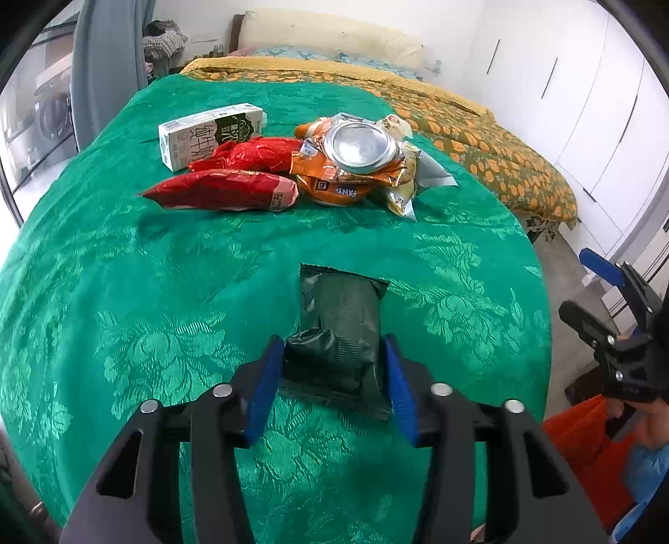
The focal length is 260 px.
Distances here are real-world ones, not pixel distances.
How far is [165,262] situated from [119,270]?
3.8 centimetres

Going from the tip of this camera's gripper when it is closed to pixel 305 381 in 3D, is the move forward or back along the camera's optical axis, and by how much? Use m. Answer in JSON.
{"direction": "back", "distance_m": 0.020}

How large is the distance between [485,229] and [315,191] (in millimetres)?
189

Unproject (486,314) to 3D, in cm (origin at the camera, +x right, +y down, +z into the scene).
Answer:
(11.4, 2.6, 16.8)

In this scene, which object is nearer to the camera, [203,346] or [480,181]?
[203,346]

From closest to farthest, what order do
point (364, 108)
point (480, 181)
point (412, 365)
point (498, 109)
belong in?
point (412, 365), point (364, 108), point (480, 181), point (498, 109)

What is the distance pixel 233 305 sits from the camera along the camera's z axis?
0.14 metres

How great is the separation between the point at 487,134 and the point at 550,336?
955 mm

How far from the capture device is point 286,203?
0.19 meters

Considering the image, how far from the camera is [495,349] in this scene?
0.15 m

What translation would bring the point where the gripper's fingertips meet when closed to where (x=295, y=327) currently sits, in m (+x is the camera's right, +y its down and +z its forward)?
(-0.020, -0.010, 0.004)

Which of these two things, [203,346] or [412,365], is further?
[203,346]

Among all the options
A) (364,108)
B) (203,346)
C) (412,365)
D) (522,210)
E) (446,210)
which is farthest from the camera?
(522,210)

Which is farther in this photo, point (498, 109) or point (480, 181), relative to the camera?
point (498, 109)

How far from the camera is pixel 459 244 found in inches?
8.49

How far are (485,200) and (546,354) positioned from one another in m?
0.22

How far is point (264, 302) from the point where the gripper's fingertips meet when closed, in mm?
46

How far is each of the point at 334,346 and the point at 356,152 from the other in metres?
0.14

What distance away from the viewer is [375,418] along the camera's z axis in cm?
11.1

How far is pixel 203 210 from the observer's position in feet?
0.59

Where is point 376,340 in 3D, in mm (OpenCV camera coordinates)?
(20, 28, 115)

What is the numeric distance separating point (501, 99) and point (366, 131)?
2.59m

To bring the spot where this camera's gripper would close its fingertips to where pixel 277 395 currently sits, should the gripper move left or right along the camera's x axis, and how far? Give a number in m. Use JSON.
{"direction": "left", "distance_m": 0.027}

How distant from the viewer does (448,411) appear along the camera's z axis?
0.208ft

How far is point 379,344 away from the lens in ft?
0.38

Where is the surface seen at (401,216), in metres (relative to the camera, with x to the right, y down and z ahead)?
(0.059, -0.057, 0.218)

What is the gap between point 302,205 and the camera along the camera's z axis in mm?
201
